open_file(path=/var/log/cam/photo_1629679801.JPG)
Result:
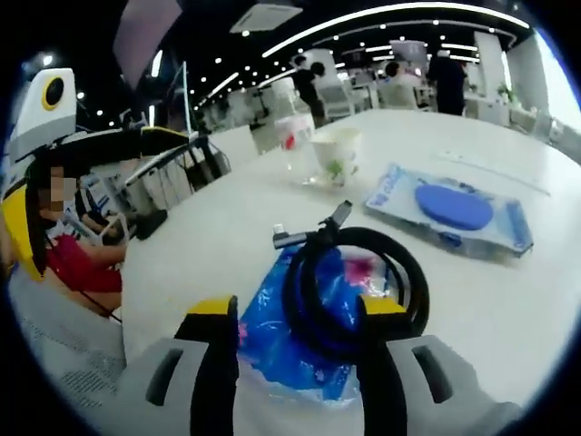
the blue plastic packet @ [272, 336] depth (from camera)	0.11 meters.
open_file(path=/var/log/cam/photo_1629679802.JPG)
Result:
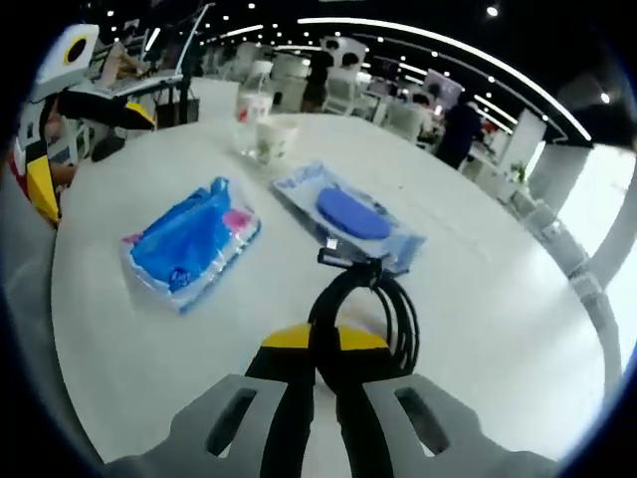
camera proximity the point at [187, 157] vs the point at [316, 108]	The point at [187, 157].
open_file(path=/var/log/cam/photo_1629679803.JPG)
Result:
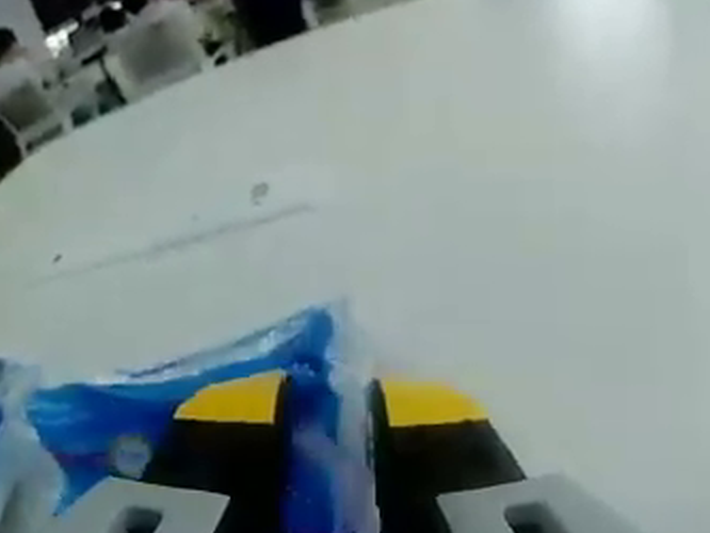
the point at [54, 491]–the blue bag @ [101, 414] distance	0.07 meters.
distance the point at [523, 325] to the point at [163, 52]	2.40 meters.
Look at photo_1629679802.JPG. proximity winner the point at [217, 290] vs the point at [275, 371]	The point at [275, 371].
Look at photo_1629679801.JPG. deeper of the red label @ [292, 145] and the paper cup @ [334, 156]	The red label.
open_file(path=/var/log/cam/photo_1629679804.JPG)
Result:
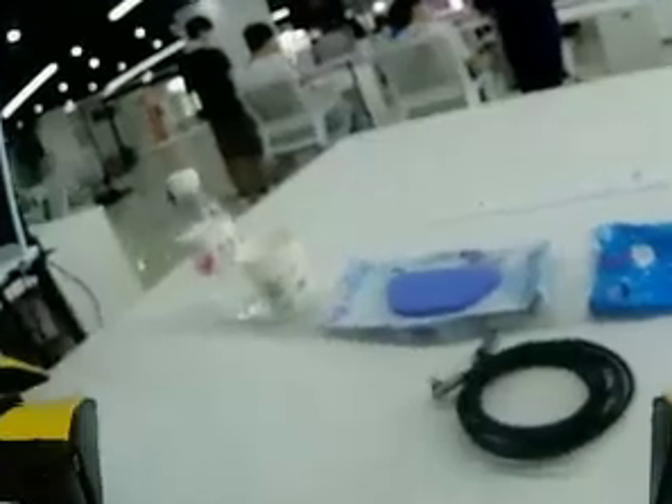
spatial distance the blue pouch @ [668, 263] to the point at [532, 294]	0.11 meters.
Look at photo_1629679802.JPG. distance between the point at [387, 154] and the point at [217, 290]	0.58 meters.
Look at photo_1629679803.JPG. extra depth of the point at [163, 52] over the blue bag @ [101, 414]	1.87 meters.
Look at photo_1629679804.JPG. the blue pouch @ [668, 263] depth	0.30 meters.
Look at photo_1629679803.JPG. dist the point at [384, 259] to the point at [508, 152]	0.10 meters.
